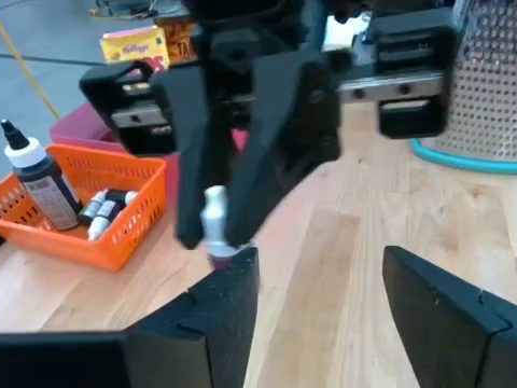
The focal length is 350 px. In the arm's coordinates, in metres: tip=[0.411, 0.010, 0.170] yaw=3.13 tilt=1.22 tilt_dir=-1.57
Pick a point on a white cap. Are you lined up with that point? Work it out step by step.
White cap: at (24, 156)
Going straight down, the gripper lands: below the picture
Gap right in the picture ≈ -0.244 m
Gap up in the picture ≈ 0.182 m
Picture right, in the arm's axes = (cos(yaw), sin(yaw)) = (cos(3.13), sin(3.13)) = (-1.000, 0.012)
Picture up, in the arm's axes = (-sin(yaw), cos(yaw)) = (-0.012, -1.000)
Move = gap right × picture right + gap up × picture up = -0.244 × (-1.000, 0.012) + 0.182 × (-0.012, -1.000) = (0.242, -0.185) m
Target = tip + move = (0.411, 0.010) + (0.242, -0.185) = (0.653, -0.175) m
Length of the move = √(0.242² + (-0.185)²) = 0.305 m
Lined up (within 0.02 m)? 0.305 ≥ 0.02, so no
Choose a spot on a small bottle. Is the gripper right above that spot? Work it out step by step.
Small bottle: at (39, 172)
Going straight down, the gripper lands: below the picture
Gap right in the picture ≈ -0.239 m
Gap up in the picture ≈ 0.182 m
Picture right, in the arm's axes = (cos(yaw), sin(yaw)) = (cos(3.13), sin(3.13)) = (-1.000, 0.012)
Picture up, in the arm's axes = (-sin(yaw), cos(yaw)) = (-0.012, -1.000)
Move = gap right × picture right + gap up × picture up = -0.239 × (-1.000, 0.012) + 0.182 × (-0.012, -1.000) = (0.237, -0.185) m
Target = tip + move = (0.411, 0.010) + (0.237, -0.185) = (0.648, -0.175) m
Length of the move = √(0.237² + (-0.185)²) = 0.301 m
Lined up (within 0.02 m)? 0.301 ≥ 0.02, so no
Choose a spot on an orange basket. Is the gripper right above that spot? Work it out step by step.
Orange basket: at (98, 170)
Going straight down, the gripper lands: below the picture
Gap right in the picture ≈ -0.222 m
Gap up in the picture ≈ 0.237 m
Picture right, in the arm's axes = (cos(yaw), sin(yaw)) = (cos(3.13), sin(3.13)) = (-1.000, 0.012)
Picture up, in the arm's axes = (-sin(yaw), cos(yaw)) = (-0.012, -1.000)
Move = gap right × picture right + gap up × picture up = -0.222 × (-1.000, 0.012) + 0.237 × (-0.012, -1.000) = (0.219, -0.240) m
Target = tip + move = (0.411, 0.010) + (0.219, -0.240) = (0.630, -0.230) m
Length of the move = √(0.219² + (-0.240)²) = 0.325 m
Lined up (within 0.02 m)? 0.325 ≥ 0.02, so no
